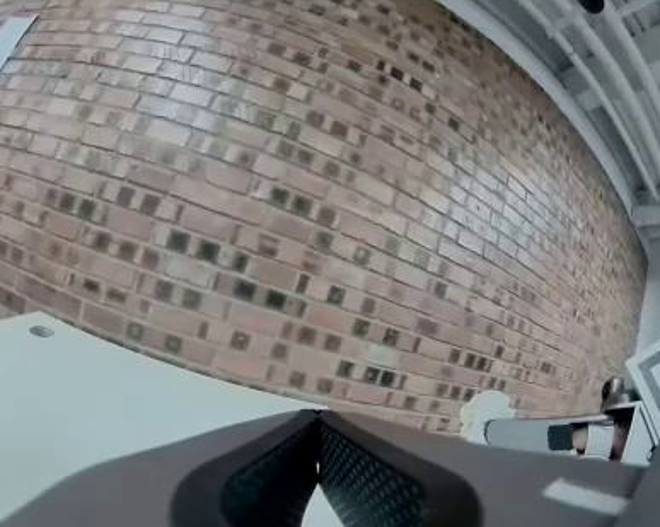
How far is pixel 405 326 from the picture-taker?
2.335 feet

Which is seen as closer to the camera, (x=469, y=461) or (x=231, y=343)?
(x=469, y=461)

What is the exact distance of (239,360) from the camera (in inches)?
22.79

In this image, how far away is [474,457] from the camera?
60 mm

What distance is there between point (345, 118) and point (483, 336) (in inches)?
32.70

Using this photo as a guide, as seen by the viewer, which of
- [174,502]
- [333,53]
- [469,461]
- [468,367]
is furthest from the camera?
[468,367]

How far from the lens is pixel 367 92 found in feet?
2.30

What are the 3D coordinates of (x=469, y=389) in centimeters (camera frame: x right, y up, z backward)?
(50.1, -43.7, -78.9)

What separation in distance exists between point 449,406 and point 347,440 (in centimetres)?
90.2

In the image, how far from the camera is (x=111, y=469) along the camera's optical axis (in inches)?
1.68

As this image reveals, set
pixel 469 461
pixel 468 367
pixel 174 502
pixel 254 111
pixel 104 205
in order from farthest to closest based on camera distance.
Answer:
pixel 468 367 > pixel 254 111 > pixel 104 205 > pixel 469 461 > pixel 174 502

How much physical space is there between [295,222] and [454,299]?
540 mm

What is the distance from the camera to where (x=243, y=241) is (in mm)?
591

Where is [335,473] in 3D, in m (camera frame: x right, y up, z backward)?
(0.003, -0.084, -0.084)

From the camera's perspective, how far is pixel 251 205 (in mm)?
598

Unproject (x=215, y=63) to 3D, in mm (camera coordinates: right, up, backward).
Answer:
(-303, 558, -576)

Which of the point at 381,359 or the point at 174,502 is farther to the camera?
the point at 381,359

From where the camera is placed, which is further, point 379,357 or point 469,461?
point 379,357

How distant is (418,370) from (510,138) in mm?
978

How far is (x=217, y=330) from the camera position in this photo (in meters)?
0.57

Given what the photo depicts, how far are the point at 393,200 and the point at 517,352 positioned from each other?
2.589 ft

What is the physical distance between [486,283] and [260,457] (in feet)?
3.07

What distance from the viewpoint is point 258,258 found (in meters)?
0.60
